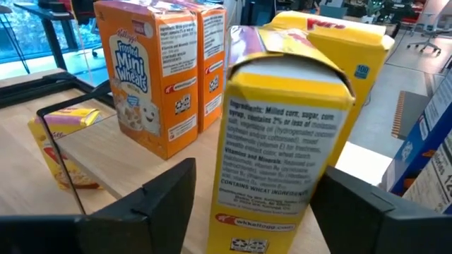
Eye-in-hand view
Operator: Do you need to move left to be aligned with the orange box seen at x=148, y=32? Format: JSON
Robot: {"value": true}
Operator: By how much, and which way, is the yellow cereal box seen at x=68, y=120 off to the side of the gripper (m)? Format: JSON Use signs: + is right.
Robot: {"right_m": -0.22}
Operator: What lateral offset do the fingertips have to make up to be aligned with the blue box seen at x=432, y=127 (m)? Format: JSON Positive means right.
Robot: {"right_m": 0.11}
